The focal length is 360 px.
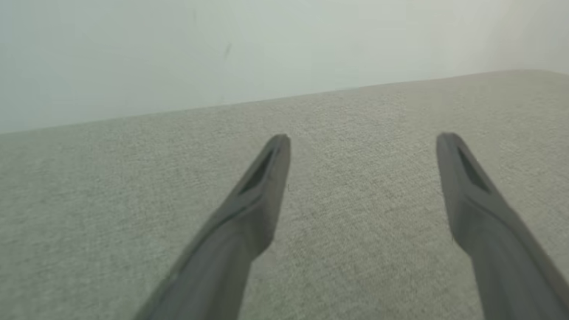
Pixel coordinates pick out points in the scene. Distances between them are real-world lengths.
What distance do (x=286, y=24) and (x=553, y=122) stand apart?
323 millimetres

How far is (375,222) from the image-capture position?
0.151 meters

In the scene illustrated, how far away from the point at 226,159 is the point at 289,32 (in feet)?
1.018

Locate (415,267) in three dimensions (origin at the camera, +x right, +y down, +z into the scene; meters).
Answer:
(0.049, 0.041, 0.131)

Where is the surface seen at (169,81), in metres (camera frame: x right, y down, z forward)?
(-0.127, -0.090, 0.431)

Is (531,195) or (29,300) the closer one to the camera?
(29,300)

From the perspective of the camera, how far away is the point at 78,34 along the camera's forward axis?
37.7 cm

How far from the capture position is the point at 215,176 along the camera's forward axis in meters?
0.178

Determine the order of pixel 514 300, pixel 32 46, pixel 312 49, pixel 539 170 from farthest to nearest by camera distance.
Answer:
1. pixel 312 49
2. pixel 32 46
3. pixel 539 170
4. pixel 514 300

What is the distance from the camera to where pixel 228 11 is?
41.6 cm

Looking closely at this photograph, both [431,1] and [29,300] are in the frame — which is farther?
[431,1]

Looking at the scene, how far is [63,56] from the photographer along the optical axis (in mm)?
382

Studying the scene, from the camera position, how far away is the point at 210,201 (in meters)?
0.161

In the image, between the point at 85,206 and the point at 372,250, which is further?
the point at 85,206

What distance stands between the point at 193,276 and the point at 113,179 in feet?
0.396

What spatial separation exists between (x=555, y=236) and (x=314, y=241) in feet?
0.362

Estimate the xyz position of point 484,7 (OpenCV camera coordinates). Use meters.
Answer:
(0.338, -0.262, 0.540)

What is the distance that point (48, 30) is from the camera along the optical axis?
36.7 centimetres

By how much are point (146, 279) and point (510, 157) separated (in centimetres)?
20.0

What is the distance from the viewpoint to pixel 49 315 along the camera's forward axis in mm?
117

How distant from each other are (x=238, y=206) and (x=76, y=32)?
1.226ft

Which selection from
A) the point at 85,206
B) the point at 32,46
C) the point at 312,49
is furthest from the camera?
the point at 312,49

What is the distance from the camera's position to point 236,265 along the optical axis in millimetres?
78
